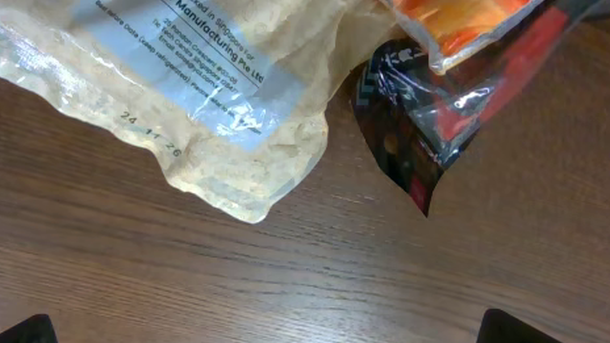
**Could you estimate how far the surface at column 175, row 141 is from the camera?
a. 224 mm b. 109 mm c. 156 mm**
c.

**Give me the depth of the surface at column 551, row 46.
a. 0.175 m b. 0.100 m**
a.

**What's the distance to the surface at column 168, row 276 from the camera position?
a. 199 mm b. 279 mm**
a.

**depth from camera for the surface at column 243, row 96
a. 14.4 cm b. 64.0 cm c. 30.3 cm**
a.

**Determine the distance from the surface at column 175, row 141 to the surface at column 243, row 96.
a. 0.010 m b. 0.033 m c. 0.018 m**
b.

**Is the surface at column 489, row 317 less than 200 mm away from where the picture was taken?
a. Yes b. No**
a.

